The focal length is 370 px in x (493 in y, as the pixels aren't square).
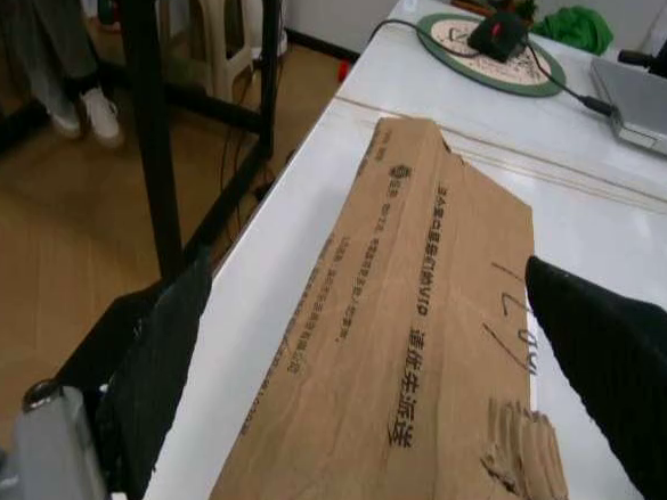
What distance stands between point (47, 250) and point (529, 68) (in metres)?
1.390

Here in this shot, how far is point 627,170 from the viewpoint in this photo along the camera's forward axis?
1.321ft

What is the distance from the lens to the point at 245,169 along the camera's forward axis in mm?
1462

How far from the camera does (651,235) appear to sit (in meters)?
0.339

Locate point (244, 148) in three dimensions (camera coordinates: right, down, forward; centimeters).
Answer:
(-40.1, -34.2, 167.1)

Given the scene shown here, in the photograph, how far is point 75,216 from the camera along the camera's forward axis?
1.283 metres

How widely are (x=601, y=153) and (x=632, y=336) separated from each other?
1.385ft

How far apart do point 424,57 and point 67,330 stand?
1089 millimetres

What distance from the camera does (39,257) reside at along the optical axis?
1158 mm

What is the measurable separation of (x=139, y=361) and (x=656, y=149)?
0.550 meters

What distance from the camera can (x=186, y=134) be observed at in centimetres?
167.2

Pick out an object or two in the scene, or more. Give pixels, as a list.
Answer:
- flat brown paper bag [424, 328]

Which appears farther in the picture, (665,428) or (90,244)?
(90,244)

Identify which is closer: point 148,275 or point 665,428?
point 665,428

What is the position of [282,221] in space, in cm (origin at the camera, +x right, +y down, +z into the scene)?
(-3.9, -1.6, 28.1)

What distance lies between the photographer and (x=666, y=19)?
182.6 cm

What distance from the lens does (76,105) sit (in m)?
1.523

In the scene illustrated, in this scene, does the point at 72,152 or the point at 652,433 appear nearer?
the point at 652,433
